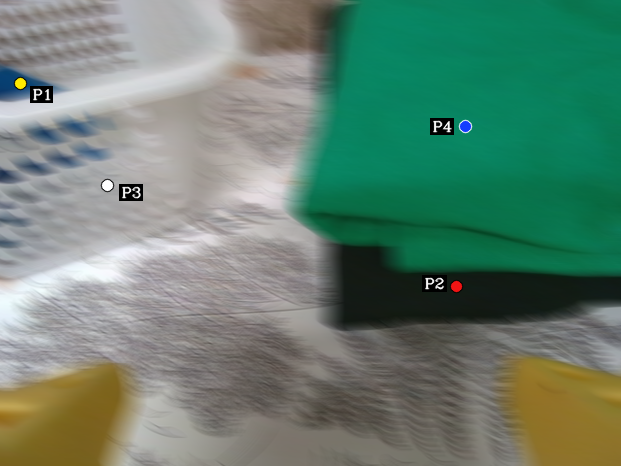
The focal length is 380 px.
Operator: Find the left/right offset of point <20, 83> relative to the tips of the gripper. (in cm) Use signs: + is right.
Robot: -17.9
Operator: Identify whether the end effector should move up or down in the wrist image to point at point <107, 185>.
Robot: up
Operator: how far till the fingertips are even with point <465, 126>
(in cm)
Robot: 9.7
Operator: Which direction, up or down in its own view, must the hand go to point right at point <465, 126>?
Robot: up
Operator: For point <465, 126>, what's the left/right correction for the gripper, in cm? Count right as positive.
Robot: 6.6
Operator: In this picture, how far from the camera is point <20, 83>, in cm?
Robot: 22.9
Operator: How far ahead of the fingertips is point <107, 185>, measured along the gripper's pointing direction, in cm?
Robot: 10.3
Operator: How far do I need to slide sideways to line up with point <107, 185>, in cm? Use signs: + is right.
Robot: -9.9
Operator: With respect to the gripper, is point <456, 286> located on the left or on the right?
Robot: right
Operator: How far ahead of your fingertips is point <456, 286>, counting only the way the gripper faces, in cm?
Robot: 8.0
